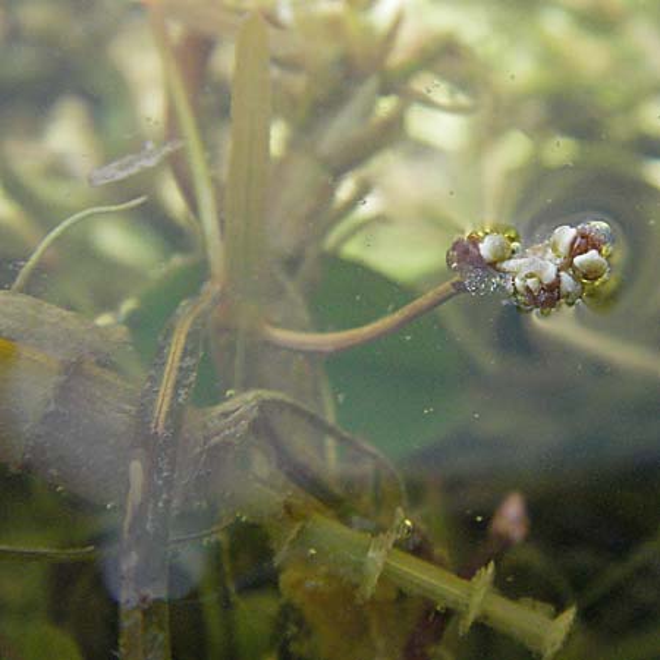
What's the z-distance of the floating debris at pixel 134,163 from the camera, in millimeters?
110 millimeters or so.

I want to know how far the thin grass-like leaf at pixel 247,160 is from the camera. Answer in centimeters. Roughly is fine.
Maybe 10 centimeters.

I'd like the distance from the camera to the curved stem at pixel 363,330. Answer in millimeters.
Around 103 millimeters.

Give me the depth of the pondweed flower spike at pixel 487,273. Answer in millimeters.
The camera is 98 millimeters from the pondweed flower spike at pixel 487,273.

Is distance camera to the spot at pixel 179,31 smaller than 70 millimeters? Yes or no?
No.

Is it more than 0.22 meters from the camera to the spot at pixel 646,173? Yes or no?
No.

